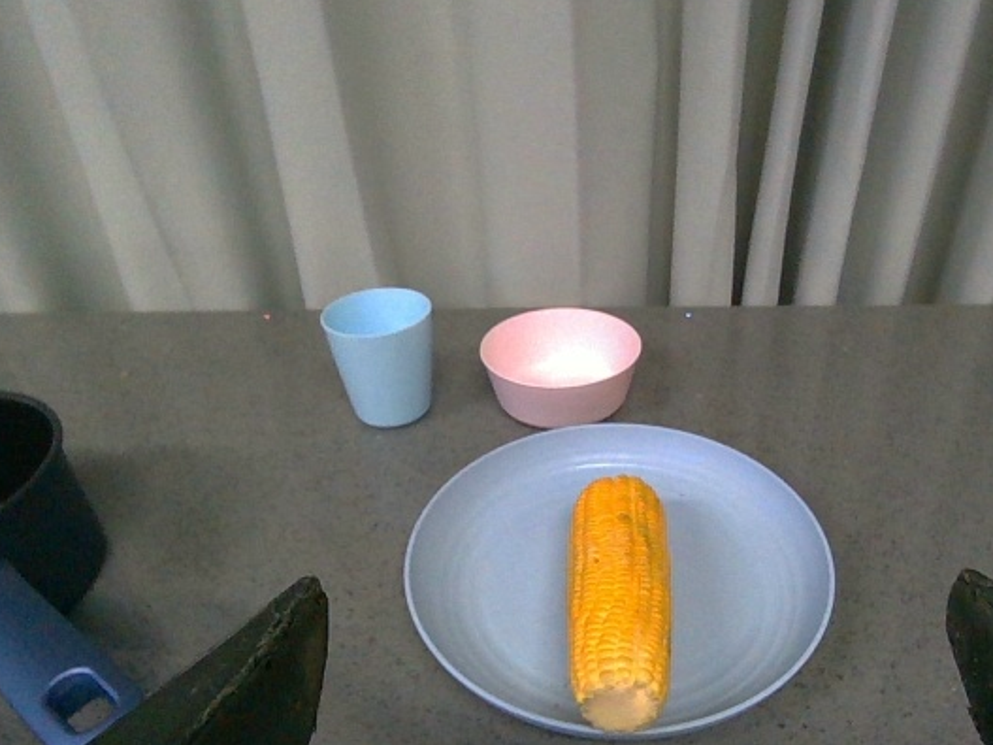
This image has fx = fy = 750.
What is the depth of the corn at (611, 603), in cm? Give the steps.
True size ≈ 4.6 cm
Edge pixels: (568, 603), (669, 603)
Apparent size = 669 - 568 = 101 px
Depth = focal length × true size / apparent size = 750 × 4.6 / 101 = 34.2 cm
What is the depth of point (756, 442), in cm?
53.2
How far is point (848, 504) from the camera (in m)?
0.47
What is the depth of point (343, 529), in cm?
46.1
